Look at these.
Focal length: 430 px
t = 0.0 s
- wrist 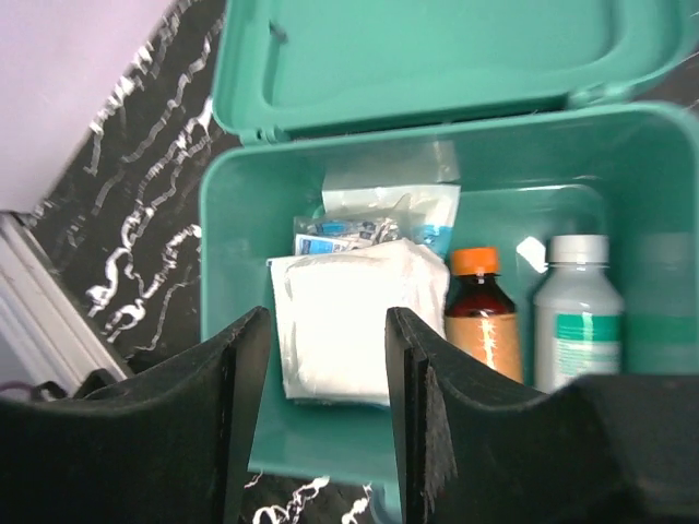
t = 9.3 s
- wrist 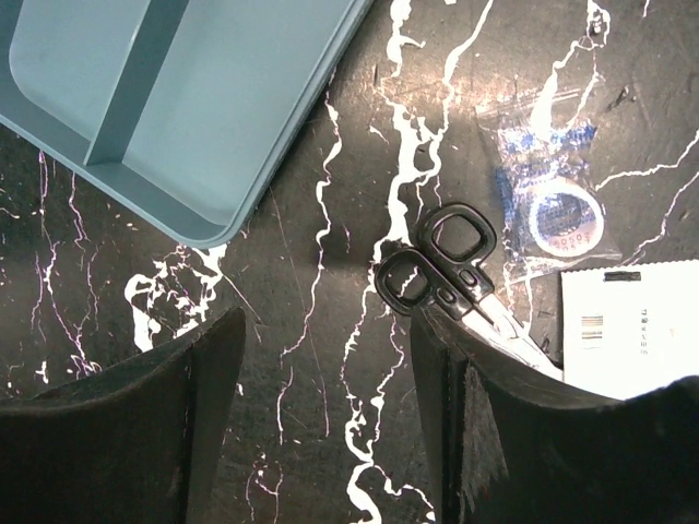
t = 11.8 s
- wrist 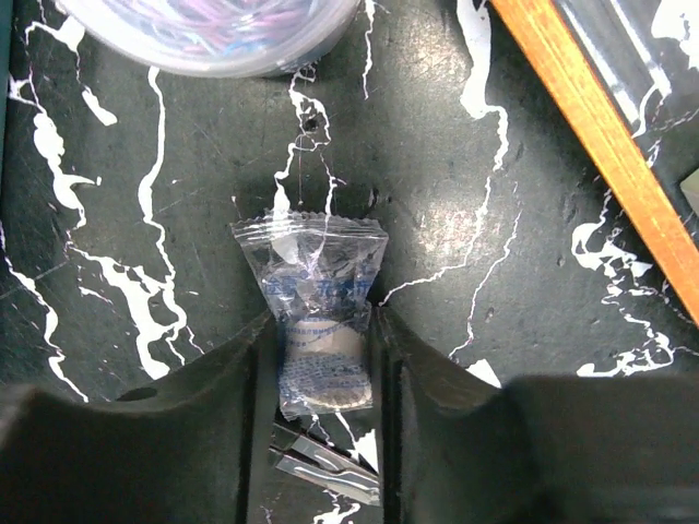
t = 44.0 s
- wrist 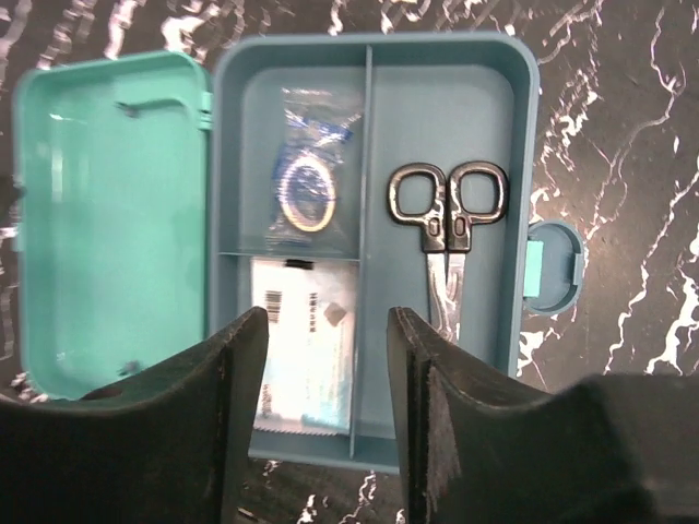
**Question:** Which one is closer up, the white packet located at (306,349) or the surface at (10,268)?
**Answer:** white packet located at (306,349)

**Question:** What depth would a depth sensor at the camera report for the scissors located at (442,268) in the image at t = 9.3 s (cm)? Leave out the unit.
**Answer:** 20.7

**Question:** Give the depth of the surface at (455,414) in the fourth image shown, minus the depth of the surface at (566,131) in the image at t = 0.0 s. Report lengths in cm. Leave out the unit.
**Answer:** -11.4

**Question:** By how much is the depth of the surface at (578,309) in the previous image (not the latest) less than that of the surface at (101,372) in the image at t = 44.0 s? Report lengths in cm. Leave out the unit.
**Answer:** 15.0

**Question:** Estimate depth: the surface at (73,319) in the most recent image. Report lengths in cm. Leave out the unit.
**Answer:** 30.5

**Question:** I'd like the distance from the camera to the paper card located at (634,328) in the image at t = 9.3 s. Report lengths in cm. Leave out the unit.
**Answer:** 20.0

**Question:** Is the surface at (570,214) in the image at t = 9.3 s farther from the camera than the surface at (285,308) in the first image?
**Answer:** No

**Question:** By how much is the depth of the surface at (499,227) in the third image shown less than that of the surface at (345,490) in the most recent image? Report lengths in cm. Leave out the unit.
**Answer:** 22.0

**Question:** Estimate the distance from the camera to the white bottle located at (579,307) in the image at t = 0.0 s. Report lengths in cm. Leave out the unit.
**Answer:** 23.2

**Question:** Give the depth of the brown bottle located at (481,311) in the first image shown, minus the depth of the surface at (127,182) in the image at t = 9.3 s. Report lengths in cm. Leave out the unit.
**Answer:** 4.2

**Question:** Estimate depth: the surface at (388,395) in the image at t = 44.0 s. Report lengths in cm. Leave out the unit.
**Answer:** 24.1

